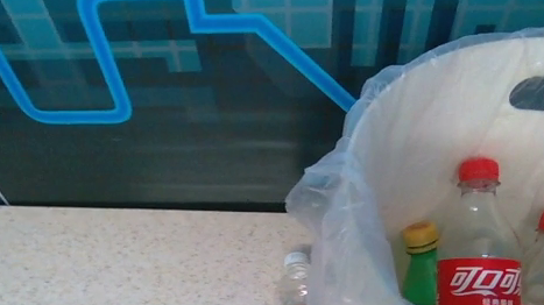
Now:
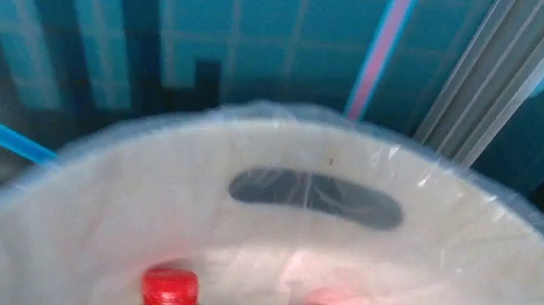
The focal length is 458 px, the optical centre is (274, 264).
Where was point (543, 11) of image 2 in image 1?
out of view
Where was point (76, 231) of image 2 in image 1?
[423, 104]
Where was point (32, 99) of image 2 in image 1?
[358, 59]
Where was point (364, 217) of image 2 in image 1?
out of view
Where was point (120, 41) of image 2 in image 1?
[428, 13]
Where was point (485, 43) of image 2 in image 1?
out of view
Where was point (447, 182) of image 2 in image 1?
out of view
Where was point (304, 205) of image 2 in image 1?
out of view
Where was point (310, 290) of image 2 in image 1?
out of view
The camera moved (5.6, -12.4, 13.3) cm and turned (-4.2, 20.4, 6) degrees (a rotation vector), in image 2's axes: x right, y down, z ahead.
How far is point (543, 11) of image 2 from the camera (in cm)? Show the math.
Same point in image 1: out of view, so can't triangulate
Estimated depth: about 25.7 cm
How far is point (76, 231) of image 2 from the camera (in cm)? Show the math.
Same point in image 1: (423, 104)
Lens distortion: small
Corrected for the turn = (423, 104) rotated by (4.2, -20.4, -6) degrees = (238, 67)
Disparity in y = 67 - 231 = -164 px
Pixels from centre = 67 - 264 = -197 px
Depth = (focal length * move down - pixels from centre * move ahead) / disparity = (458 * (-12.4) - (-197) * 13.3) / (-164) = (-5679.2 - (-2620.1)) / (-164) = -3059.1 / (-164) = 18.7 cm
